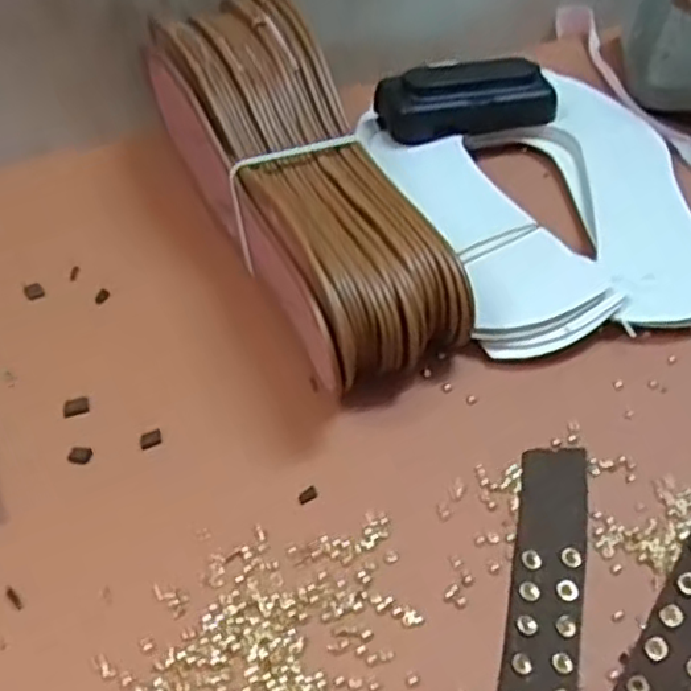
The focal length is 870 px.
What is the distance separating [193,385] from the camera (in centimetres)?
41.0

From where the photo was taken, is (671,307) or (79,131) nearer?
(671,307)

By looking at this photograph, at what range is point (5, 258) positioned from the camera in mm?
468

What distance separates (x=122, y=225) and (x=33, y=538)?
200mm

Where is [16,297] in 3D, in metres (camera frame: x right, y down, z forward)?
(-0.166, -0.023, 0.447)

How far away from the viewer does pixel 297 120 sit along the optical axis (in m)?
0.453

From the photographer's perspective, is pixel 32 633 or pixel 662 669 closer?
pixel 662 669

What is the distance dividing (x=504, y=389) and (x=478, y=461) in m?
0.046

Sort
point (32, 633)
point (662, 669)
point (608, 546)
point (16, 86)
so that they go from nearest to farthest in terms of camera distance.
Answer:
point (662, 669) → point (32, 633) → point (608, 546) → point (16, 86)

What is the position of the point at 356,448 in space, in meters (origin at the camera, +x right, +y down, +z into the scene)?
(0.005, 0.046, 0.386)

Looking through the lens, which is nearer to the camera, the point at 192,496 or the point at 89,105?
the point at 192,496

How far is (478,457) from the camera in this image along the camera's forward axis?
1.263 ft

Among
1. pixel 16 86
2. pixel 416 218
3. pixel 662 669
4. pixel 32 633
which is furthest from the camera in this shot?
pixel 16 86

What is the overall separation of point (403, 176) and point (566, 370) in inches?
6.36

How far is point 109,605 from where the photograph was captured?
32.9 centimetres

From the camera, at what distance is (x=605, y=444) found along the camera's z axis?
0.390 m

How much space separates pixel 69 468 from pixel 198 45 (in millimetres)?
229

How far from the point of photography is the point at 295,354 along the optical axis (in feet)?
1.383

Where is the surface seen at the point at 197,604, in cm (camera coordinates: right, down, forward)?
(-5.7, 10.0, 33.1)

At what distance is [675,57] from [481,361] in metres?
0.256

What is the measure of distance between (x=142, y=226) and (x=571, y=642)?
0.355 meters

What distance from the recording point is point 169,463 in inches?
14.87

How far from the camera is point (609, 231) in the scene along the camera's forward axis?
1.548 ft
